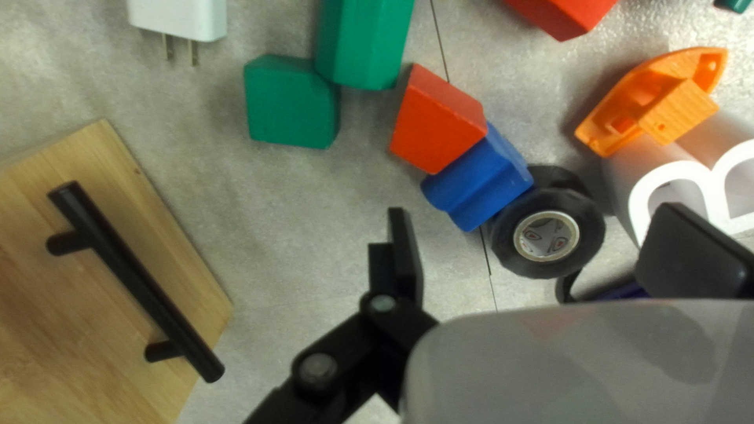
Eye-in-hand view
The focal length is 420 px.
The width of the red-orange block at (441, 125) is 35 mm.
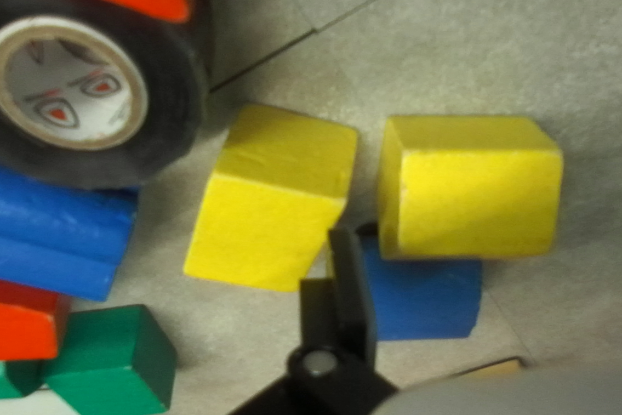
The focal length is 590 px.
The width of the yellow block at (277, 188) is 33 mm.
